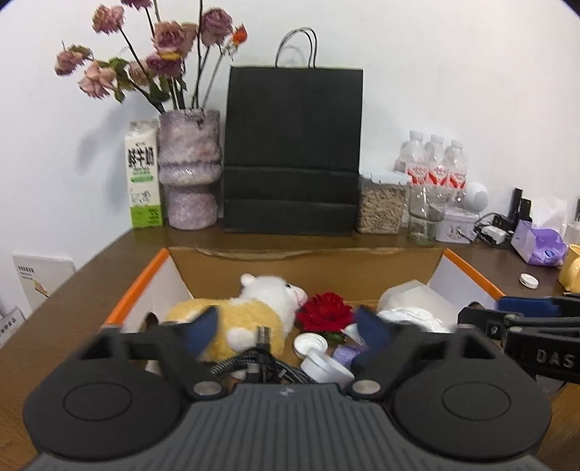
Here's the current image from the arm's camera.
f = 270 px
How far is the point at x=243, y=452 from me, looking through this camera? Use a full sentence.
The point at x=243, y=452 appears at a camera distance of 3.9 centimeters.
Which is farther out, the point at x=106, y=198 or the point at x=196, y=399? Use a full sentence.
When the point at x=106, y=198 and the point at x=196, y=399 are compared by camera distance, the farther is the point at x=106, y=198.
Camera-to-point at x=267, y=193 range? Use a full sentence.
In camera coordinates, the point at x=267, y=193 has a depth of 50.5 centimeters.
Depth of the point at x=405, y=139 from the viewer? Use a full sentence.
The estimated depth of the point at x=405, y=139 from the camera is 56.8 centimeters.
